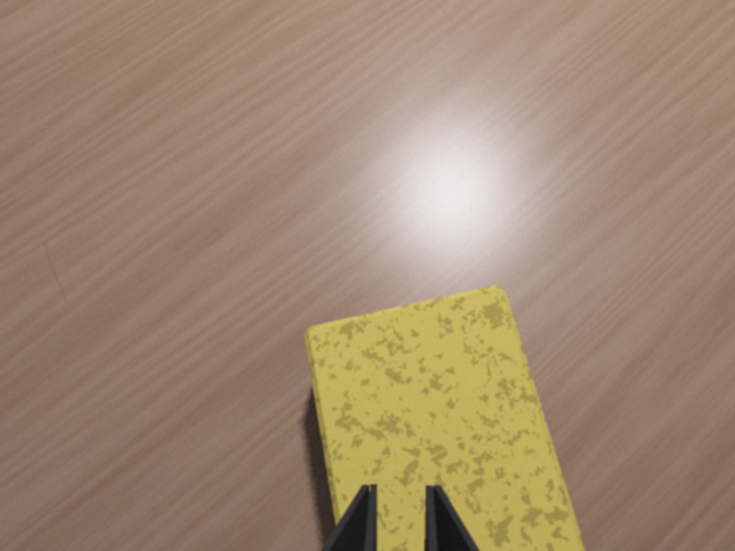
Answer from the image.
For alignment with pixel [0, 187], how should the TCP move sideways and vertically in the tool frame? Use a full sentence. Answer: Aiming the tool tip at pixel [0, 187] without moving forward requires 0.186 meters to the left and 0.040 meters up.
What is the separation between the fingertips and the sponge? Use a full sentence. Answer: The gap from the gripper tips to the sponge is around 0.074 meters.
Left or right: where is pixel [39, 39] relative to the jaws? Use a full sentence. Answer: Relative to the gripper, pixel [39, 39] is on the left.
